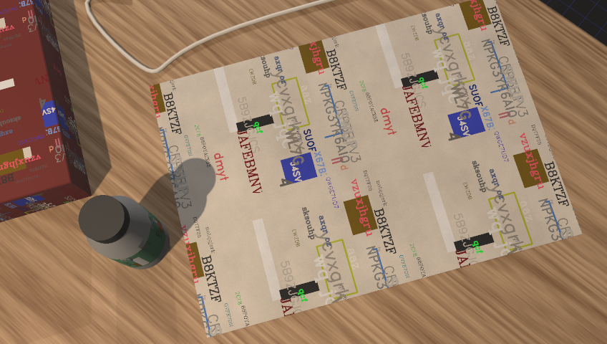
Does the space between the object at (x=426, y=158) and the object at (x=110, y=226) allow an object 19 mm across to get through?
no

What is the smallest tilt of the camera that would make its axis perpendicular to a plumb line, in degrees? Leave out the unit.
76

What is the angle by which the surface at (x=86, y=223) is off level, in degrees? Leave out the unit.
0

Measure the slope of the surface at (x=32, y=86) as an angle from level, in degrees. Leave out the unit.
0

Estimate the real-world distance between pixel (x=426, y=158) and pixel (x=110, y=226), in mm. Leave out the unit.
251

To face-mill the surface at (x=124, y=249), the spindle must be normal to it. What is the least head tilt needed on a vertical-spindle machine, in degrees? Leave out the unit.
68

